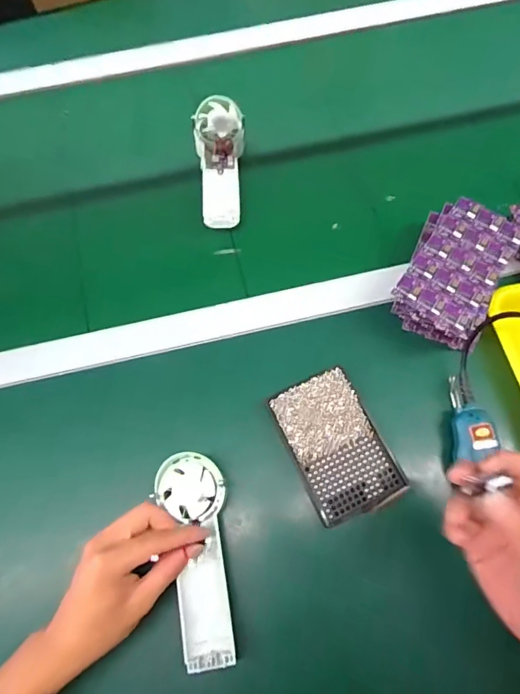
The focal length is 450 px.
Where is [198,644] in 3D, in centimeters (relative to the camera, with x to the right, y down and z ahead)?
(-5.2, 25.3, 38.1)

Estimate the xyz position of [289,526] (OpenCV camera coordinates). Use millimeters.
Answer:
(30, 182, 457)

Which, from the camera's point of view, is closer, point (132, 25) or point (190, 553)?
point (190, 553)

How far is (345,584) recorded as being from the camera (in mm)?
429

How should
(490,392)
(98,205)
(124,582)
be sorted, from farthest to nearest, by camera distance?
(98,205) > (490,392) > (124,582)

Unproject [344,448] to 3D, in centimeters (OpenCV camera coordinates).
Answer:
(8.4, 10.1, 44.3)

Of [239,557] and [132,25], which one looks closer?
[239,557]

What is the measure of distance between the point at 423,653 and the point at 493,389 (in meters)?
0.26

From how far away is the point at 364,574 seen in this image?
429mm

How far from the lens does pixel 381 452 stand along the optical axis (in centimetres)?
44.2

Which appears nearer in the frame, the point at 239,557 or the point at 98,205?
the point at 239,557

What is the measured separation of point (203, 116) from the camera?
1.832 feet

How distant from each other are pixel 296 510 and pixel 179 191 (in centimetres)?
40.2

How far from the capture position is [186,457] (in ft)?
1.41

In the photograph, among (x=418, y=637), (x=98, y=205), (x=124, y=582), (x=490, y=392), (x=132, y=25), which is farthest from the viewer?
(x=132, y=25)

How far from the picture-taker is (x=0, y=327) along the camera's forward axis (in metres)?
0.70

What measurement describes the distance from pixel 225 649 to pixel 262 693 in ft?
0.18

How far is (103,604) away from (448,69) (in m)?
0.99

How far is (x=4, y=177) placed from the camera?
59.6cm

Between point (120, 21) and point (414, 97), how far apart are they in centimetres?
60.6

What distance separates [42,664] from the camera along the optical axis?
1.131 ft

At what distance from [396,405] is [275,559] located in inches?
7.99

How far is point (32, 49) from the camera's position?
0.83m
